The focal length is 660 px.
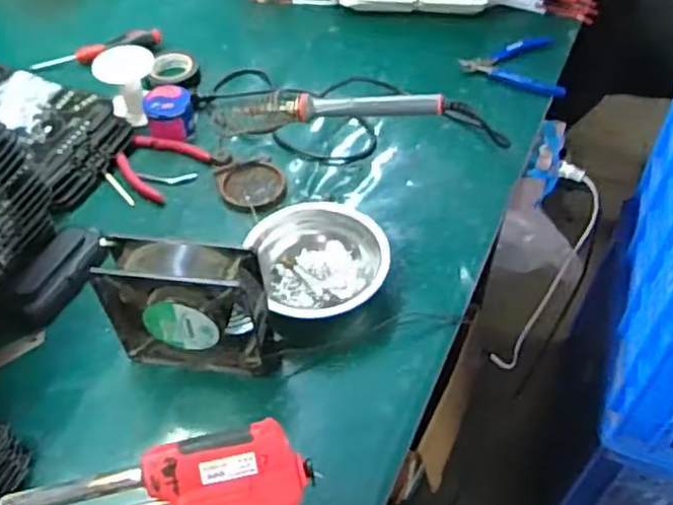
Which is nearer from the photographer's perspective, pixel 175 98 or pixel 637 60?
pixel 175 98

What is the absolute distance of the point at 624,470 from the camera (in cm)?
87.5

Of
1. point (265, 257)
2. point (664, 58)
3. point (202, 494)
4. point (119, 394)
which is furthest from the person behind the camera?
point (664, 58)

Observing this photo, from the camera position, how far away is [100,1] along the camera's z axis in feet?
3.19

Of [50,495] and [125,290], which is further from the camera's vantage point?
[125,290]

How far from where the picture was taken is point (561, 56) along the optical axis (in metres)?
0.83

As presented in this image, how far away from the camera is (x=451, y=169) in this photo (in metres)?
0.69

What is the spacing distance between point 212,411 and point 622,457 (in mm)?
565

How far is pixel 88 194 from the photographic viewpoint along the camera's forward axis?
694 millimetres

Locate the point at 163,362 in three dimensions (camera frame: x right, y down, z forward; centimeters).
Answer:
(-14.8, 9.4, 56.0)

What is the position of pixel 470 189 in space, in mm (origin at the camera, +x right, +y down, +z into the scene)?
(136, -64, 673)

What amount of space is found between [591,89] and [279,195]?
96.1cm

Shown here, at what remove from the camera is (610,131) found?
1606 mm

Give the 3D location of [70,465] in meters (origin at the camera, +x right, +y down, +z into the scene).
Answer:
(-0.205, 0.164, 0.502)

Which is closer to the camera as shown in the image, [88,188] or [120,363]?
[120,363]

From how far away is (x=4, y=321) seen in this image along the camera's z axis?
618 millimetres

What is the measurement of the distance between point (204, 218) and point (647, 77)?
98.2cm

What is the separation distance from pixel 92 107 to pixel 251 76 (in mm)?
201

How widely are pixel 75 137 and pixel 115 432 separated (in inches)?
12.91

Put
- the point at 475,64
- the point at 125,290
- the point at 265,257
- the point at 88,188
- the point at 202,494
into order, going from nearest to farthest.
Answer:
the point at 202,494
the point at 125,290
the point at 265,257
the point at 88,188
the point at 475,64

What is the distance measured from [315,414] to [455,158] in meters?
0.33

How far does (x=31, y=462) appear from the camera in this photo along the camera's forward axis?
49.6 cm

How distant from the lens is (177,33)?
0.89 metres
